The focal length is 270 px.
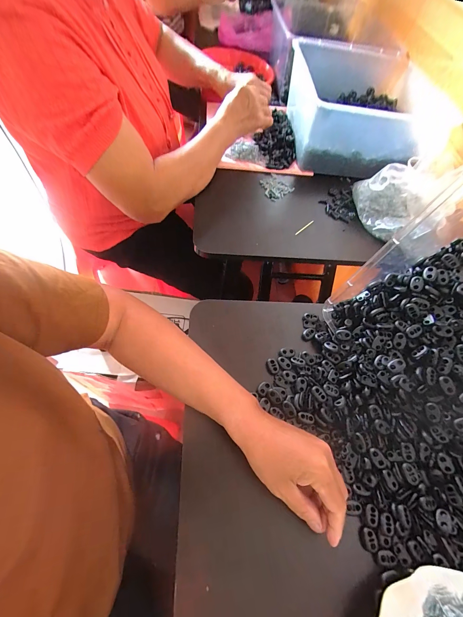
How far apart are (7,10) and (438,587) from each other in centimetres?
81.5

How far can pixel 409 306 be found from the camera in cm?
34.6

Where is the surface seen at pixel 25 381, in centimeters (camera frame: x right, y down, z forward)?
(-16.3, 5.8, 21.2)

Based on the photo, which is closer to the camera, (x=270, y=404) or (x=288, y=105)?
(x=270, y=404)

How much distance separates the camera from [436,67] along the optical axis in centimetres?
63.9

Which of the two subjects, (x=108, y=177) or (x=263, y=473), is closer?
(x=263, y=473)

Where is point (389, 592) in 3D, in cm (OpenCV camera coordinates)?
(15.2, 27.3, 25.6)

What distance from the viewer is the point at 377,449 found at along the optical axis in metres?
0.317

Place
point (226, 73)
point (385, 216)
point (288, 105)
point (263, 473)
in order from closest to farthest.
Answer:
point (263, 473) < point (385, 216) < point (226, 73) < point (288, 105)

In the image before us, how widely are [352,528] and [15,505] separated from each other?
0.323m

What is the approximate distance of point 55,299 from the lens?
243mm

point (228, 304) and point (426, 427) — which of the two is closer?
point (426, 427)

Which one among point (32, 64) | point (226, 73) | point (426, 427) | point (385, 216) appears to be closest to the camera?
point (426, 427)

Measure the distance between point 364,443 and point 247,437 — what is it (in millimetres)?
150

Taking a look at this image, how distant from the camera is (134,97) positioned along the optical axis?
1.744 ft

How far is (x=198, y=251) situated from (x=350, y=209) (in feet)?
1.104

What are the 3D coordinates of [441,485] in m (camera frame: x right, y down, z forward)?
(0.236, 0.198, 0.300)

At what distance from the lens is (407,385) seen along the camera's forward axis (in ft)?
1.054

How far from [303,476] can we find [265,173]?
0.570 metres

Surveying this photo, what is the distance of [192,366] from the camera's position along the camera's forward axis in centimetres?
30.5

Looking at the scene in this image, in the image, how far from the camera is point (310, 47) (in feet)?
1.957

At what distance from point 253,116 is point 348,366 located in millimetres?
548

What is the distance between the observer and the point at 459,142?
0.492m
